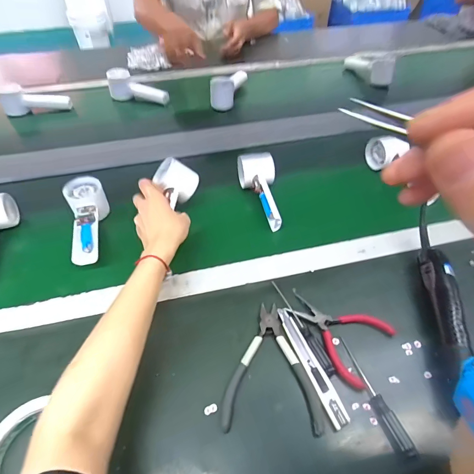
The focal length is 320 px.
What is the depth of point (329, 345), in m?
0.395
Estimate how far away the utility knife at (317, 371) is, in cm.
37.2
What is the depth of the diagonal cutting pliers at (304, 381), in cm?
37.7
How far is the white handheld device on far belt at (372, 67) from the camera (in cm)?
89.1
